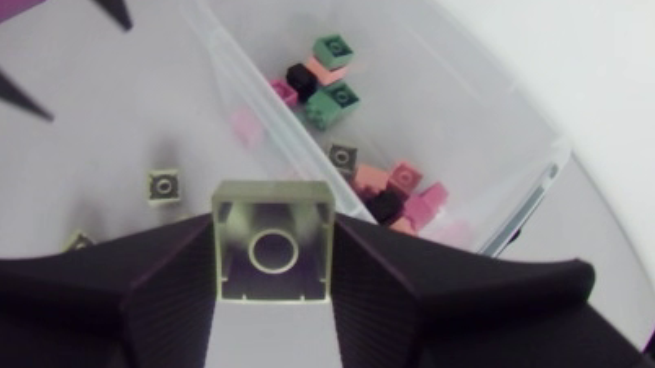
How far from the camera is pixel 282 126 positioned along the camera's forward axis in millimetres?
204

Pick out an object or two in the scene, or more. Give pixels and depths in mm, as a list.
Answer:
- loose bricks (163, 184): 331 mm
- pale green brick (272, 254): 103 mm

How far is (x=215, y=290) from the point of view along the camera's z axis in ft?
0.328

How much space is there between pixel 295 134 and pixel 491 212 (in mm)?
175

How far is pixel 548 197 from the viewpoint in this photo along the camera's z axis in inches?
17.54

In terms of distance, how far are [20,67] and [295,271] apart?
19.94 inches

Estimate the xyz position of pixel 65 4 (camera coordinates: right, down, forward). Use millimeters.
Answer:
(-400, -266, 415)

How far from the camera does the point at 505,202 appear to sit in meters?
0.264

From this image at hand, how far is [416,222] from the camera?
351mm

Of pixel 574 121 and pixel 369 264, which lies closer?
pixel 369 264

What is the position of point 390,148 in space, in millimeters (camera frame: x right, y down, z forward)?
(70, -38, 411)

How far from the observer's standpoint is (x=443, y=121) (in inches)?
13.40

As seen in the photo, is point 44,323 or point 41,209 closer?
point 44,323

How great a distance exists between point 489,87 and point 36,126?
18.92 inches

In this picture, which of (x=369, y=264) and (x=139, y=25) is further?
(x=139, y=25)

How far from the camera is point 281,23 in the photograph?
345 mm

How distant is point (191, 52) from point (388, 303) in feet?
1.447

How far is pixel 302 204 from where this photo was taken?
0.102 meters
